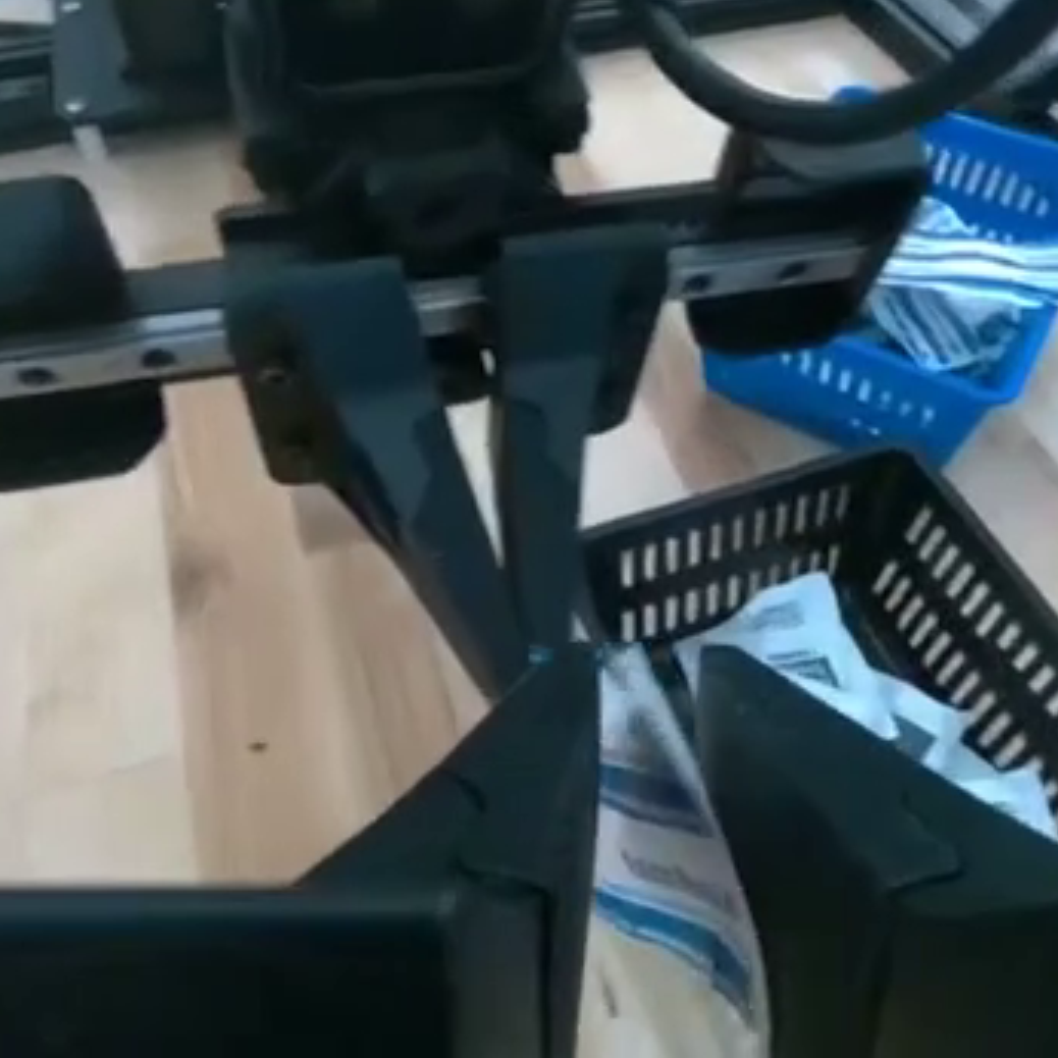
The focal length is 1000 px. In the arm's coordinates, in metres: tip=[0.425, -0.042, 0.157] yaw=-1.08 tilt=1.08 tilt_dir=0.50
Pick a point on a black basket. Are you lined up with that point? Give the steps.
Black basket: at (854, 518)
Spot straight below the gripper: (602, 1048)
Error right in the image ~ 0.077 m
Error up in the image ~ 0.135 m
Image right, in the arm's axes = (cos(yaw), sin(yaw)) = (cos(-1.08), sin(-1.08)) = (0.471, -0.882)
Image up, in the arm's axes = (-sin(yaw), cos(yaw)) = (0.882, 0.471)
Move = error right * image right + error up * image up = 0.077 * (0.471, -0.882) + 0.135 * (0.882, 0.471) = (0.155, -0.004) m
Goal = tip + move = (0.425, -0.042) + (0.155, -0.004) = (0.580, -0.046) m
Length of the move = sqrt(0.155**2 + (-0.004)**2) = 0.155 m
Lined up (within 0.02 m)? 0.155 >= 0.02, so no
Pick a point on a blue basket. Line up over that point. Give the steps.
Blue basket: at (1032, 188)
Spot straight below the gripper: (602, 1048)
Error right in the image ~ 0.174 m
Error up in the image ~ 0.291 m
Image right, in the arm's axes = (cos(yaw), sin(yaw)) = (cos(-1.08), sin(-1.08)) = (0.471, -0.882)
Image up, in the arm's axes = (-sin(yaw), cos(yaw)) = (0.882, 0.471)
Move = error right * image right + error up * image up = 0.174 * (0.471, -0.882) + 0.291 * (0.882, 0.471) = (0.339, -0.016) m
Goal = tip + move = (0.425, -0.042) + (0.339, -0.016) = (0.764, -0.058) m
Length of the move = sqrt(0.339**2 + (-0.016)**2) = 0.339 m
Lined up before moving (within 0.02 m)? 0.339 >= 0.02, so no
